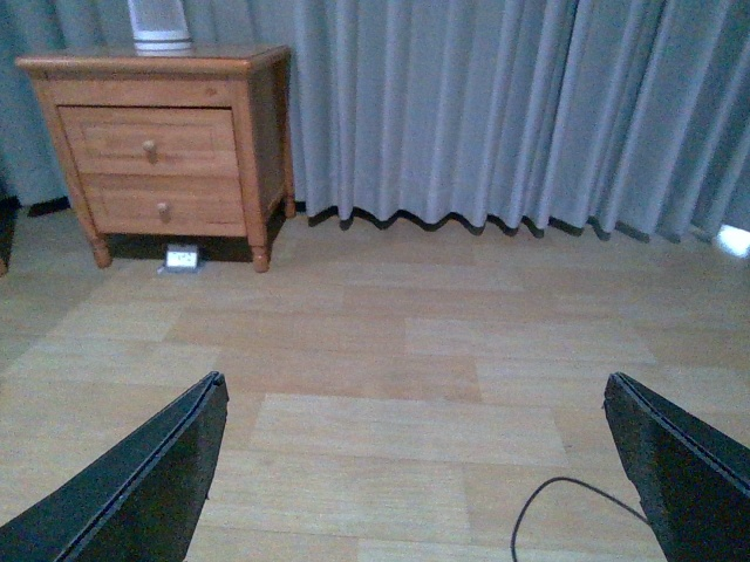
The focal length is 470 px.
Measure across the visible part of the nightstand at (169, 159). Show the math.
Real size ≈ 55.2 cm
Edges: (60, 161), (291, 158)
Size in the image = √((291 − 60)² + (161 − 158)²) = 231 px
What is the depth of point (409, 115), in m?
1.241
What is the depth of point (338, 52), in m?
1.142
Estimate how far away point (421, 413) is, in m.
0.818
